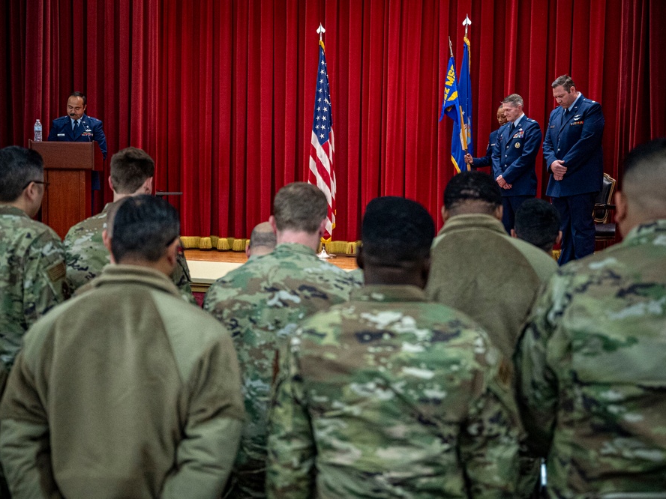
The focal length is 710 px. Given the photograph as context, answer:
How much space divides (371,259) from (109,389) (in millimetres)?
573

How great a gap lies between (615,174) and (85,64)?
5.93 metres

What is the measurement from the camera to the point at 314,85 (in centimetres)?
800

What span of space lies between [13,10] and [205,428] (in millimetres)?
8005

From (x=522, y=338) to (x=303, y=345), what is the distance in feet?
1.58

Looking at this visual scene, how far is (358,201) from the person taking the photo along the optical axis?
8153 millimetres

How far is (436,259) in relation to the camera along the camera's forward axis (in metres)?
2.17

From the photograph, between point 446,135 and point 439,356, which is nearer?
point 439,356

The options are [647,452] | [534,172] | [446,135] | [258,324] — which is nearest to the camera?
[647,452]

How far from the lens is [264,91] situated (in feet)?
26.9

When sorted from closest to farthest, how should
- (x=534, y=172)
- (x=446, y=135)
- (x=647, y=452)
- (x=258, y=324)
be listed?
(x=647, y=452), (x=258, y=324), (x=534, y=172), (x=446, y=135)

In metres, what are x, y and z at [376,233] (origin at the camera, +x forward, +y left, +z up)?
(1.43, -0.09, 0.03)

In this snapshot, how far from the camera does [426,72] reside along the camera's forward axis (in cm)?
758

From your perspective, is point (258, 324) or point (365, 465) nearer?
point (365, 465)

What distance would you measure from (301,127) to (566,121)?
337 cm

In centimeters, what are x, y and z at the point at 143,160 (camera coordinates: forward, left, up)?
(289, 77, 36)

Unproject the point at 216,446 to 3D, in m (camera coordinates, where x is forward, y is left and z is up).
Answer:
(1.40, 0.23, -0.39)

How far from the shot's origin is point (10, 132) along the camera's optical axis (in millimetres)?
8250

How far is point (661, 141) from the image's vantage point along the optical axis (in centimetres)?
156

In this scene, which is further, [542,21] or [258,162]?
[258,162]

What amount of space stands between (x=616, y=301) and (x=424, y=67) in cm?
658

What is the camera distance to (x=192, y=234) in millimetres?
8573

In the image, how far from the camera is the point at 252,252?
279 centimetres
